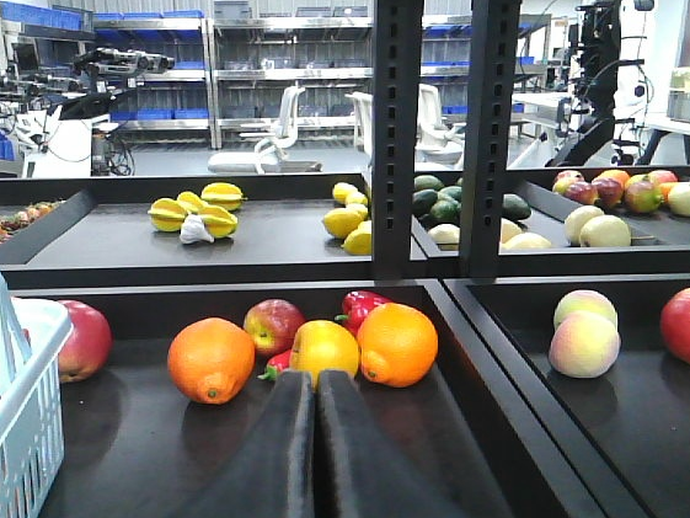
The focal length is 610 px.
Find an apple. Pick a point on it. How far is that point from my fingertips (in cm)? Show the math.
Where the fingertips would meet: pixel (315, 412), depth ≈ 12.0 cm
Apple: pixel (84, 356), depth ≈ 70.3 cm
Ahead = object depth - fingertip depth = 70.3 - 12.0 = 58.3 cm
Right of the fingertips ≈ -26.5 cm
Down from the fingertips ≈ 8.0 cm
Total distance = √(ahead² + right² + down²) = √(58.3² + (-26.5)² + 8.0²) = 64.5 cm
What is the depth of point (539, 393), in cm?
57.0
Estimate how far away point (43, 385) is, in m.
0.496
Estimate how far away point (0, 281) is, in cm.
42.2
